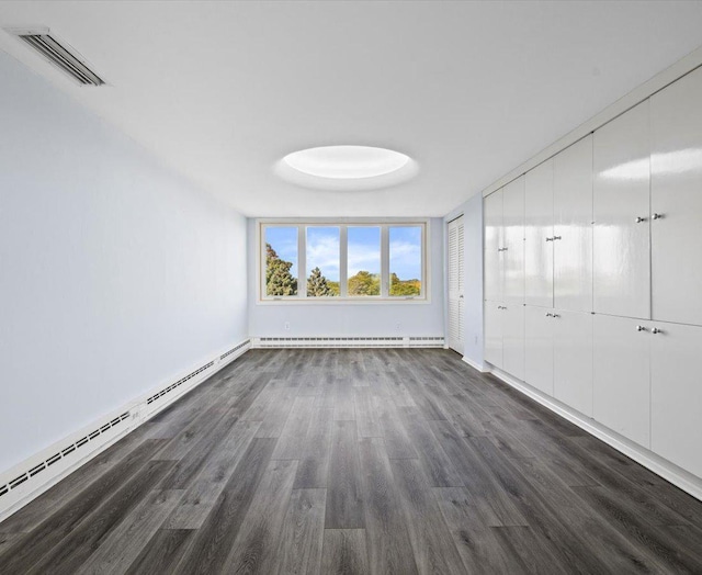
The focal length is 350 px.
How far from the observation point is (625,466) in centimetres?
217

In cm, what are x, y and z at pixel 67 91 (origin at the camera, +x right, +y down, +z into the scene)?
(-180, -124, 219)

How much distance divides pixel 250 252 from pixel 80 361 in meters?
4.17

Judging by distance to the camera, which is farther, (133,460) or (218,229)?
(218,229)

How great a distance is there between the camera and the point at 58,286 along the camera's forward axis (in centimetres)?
214

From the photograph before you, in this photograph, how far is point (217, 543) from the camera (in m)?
1.54

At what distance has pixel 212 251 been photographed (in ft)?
15.4

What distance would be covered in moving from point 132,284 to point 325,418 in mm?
1973

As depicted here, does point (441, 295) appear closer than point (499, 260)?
No

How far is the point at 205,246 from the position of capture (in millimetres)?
4473

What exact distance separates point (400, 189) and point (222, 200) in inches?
100

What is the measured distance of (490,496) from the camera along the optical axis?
6.15ft

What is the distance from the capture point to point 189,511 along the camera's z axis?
1.75 meters

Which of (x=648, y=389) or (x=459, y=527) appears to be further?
(x=648, y=389)

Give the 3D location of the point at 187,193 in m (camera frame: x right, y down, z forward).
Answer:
(-1.86, -1.06, 3.93)

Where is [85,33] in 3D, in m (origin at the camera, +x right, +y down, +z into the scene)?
(-1.29, -1.23, 1.67)

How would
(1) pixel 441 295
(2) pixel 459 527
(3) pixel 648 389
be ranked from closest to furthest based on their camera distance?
(2) pixel 459 527 → (3) pixel 648 389 → (1) pixel 441 295

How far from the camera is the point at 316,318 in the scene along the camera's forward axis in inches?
248

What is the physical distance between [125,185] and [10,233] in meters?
1.11

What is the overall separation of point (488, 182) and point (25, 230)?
426 cm

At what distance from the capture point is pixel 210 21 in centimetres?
161

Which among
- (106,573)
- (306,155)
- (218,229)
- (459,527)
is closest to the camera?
(106,573)

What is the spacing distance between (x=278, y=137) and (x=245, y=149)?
426 mm
